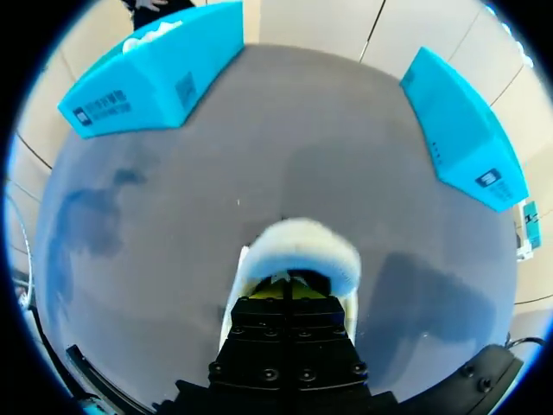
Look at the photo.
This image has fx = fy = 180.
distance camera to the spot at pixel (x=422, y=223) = 200 mm
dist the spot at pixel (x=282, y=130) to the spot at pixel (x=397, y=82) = 377 mm
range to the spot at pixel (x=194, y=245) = 165 mm
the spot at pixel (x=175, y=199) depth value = 176 mm
